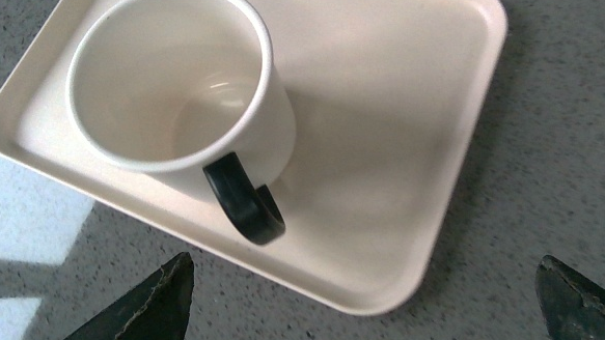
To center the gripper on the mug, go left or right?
Left.
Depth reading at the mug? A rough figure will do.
~258 millimetres.
